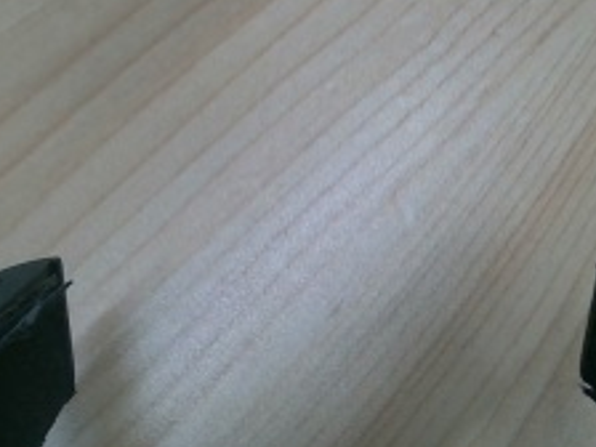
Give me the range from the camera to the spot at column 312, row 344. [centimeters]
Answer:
About 11.2 cm.
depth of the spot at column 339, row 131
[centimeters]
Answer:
About 13.0 cm.
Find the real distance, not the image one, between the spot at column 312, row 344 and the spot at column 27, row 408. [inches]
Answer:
About 2.1 in.
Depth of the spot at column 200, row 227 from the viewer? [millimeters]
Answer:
About 119 mm.
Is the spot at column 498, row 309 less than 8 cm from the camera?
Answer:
No.
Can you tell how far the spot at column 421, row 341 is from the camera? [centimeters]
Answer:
About 11.4 cm.
